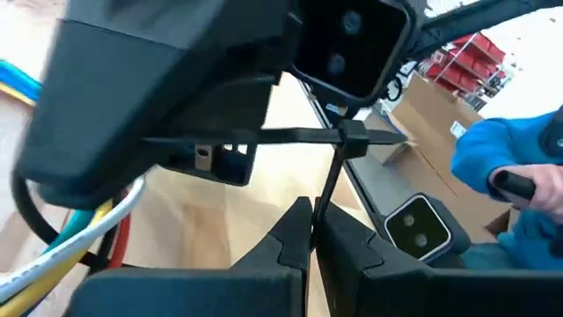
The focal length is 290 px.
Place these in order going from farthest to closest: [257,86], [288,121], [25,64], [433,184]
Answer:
1. [433,184]
2. [288,121]
3. [25,64]
4. [257,86]

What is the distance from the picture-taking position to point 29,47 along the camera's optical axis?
207 millimetres

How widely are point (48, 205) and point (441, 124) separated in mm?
3809

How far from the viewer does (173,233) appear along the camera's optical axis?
0.158 meters

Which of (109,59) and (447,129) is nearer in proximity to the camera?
(109,59)

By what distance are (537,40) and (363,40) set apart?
470.4cm

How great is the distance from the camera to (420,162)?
313.8cm

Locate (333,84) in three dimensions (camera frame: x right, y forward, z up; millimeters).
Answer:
(23, 133, 35)

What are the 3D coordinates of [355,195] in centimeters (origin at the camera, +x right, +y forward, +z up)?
(7.2, 28.4, -3.5)

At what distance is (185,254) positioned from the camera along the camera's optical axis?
153 mm

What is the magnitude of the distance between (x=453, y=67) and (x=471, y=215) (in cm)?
226.6

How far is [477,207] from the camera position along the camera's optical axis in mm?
2454

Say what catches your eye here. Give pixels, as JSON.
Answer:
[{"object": "black zip tie", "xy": [332, 178]}]

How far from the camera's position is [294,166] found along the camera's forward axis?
27.0cm

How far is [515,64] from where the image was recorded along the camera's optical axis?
3566mm

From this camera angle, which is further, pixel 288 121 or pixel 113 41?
pixel 288 121

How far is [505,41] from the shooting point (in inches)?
144.24

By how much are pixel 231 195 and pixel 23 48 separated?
0.183 m
